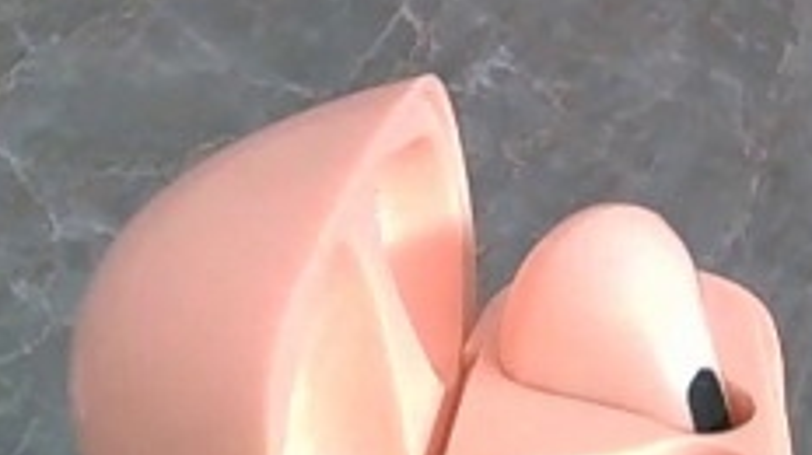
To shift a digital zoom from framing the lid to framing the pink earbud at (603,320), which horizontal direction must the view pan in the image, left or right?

right

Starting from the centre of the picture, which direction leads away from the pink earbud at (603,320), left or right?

left

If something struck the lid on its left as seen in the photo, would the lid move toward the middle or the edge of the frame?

the middle

